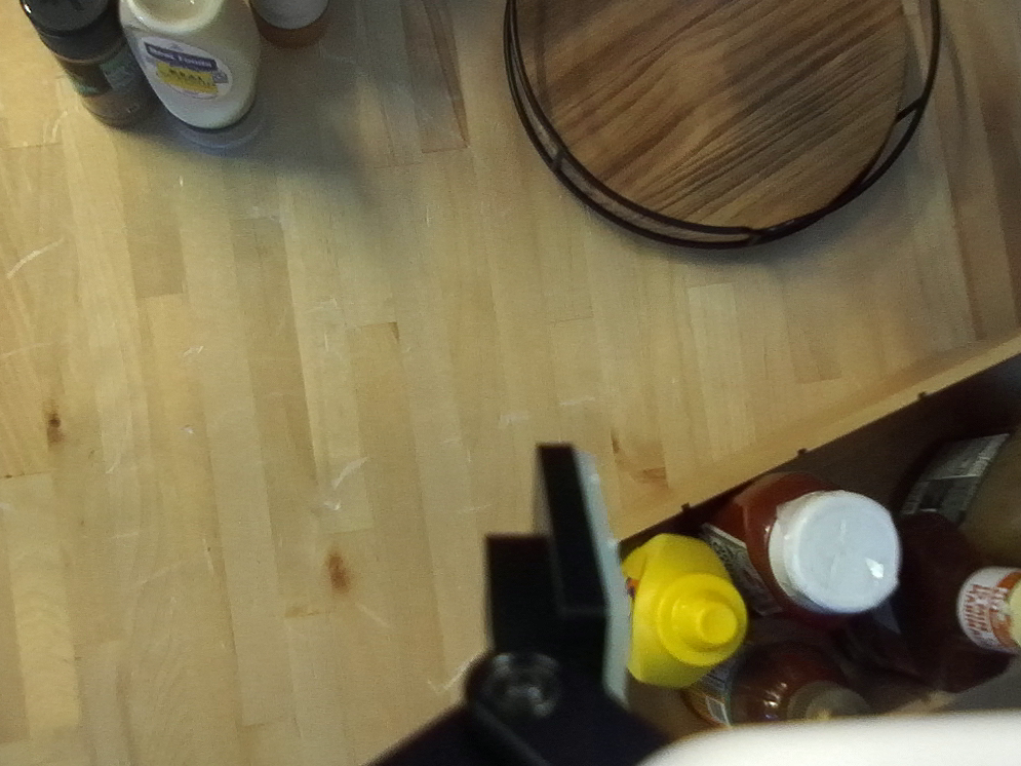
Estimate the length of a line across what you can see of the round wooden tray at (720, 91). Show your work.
Physical span: about 24.4 cm
Edge pixels: (511, 89), (930, 89)
Apparent span = 930 - 511 = 419 px
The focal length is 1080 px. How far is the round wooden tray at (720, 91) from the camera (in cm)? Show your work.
Depth = focal length * physical span / apparent span = 1080 * 24.4 / 419 = 62.9 cm
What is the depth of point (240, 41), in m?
0.504
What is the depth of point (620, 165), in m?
0.596
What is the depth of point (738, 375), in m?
0.621
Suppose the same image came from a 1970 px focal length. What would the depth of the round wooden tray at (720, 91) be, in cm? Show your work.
Depth = focal length * physical span / apparent span = 1970 * 24.4 / 419 = 114.7 cm
